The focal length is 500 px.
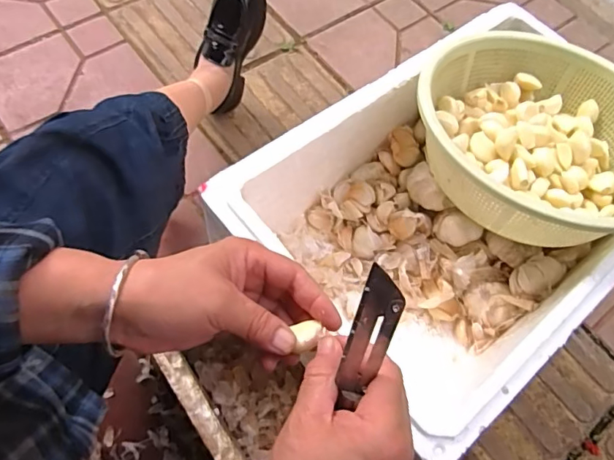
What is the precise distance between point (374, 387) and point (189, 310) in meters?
0.111

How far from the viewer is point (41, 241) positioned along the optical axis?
296 millimetres

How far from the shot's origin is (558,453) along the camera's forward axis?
0.749m

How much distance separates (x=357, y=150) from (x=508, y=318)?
24.1cm

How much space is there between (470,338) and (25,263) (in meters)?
0.426

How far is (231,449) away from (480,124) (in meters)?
0.414

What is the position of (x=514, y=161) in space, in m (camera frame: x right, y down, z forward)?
(0.203, -0.067, 0.489)

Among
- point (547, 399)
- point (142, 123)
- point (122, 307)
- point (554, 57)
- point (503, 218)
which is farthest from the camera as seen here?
point (547, 399)

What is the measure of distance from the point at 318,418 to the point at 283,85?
88.7 centimetres

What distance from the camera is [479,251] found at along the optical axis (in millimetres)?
538

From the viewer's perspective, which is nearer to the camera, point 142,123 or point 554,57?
point 554,57

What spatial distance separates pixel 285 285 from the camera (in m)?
0.322

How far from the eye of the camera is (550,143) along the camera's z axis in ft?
1.678

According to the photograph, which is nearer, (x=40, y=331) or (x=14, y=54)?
(x=40, y=331)

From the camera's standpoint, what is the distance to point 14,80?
102.9 centimetres

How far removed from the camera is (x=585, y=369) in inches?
31.96

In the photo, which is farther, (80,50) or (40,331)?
(80,50)

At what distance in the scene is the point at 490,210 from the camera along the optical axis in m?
0.463

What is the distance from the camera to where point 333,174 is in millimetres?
566

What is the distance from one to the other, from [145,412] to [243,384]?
176mm

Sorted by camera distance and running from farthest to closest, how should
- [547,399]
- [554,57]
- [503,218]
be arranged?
1. [547,399]
2. [554,57]
3. [503,218]

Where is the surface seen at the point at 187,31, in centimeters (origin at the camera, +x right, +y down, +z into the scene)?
(-26.0, -43.3, 110.6)

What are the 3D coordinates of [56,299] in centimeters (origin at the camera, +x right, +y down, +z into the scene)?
(-14.0, 3.9, 28.5)
